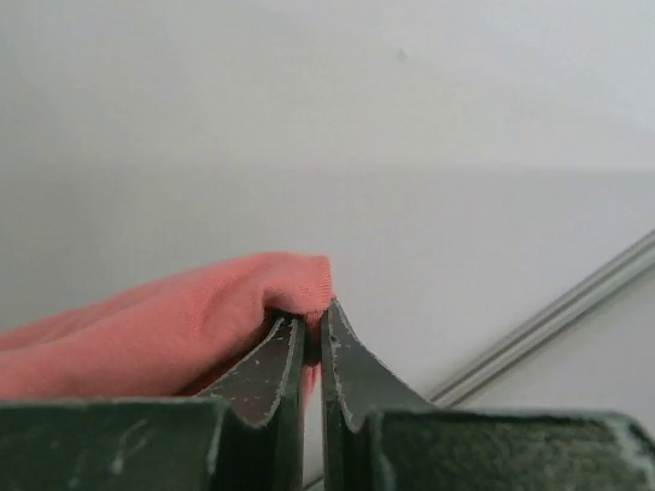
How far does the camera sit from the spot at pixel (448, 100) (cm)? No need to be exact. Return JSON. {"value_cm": 46}
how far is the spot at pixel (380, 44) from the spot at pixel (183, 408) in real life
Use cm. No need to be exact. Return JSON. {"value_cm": 46}
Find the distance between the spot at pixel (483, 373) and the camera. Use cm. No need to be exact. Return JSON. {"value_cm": 51}
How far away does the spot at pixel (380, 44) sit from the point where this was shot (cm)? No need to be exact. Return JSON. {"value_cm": 44}
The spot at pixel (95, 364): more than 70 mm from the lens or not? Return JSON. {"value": true}
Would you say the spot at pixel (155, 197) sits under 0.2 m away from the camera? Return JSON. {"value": false}
